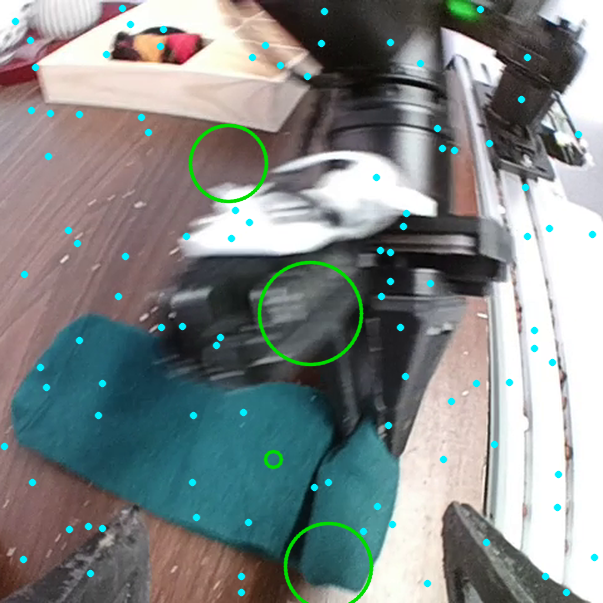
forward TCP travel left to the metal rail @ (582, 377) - 5.0 inches.
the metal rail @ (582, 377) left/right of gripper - Right.
